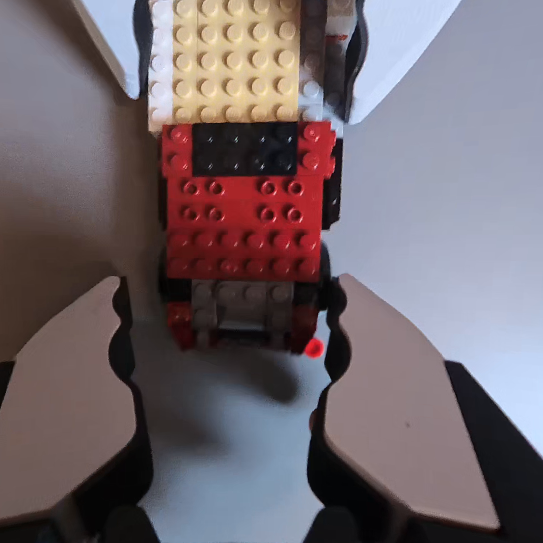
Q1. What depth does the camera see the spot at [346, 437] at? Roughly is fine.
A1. 7 cm

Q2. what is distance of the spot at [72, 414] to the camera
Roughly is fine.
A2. 7 cm

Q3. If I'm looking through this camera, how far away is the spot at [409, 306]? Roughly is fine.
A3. 15 cm

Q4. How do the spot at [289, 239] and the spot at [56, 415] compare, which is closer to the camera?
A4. The spot at [56, 415]

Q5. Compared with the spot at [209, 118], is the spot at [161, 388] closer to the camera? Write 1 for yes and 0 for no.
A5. 0

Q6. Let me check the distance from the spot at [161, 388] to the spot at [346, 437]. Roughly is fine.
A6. 10 cm

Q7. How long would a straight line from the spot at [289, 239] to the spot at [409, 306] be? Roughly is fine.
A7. 6 cm

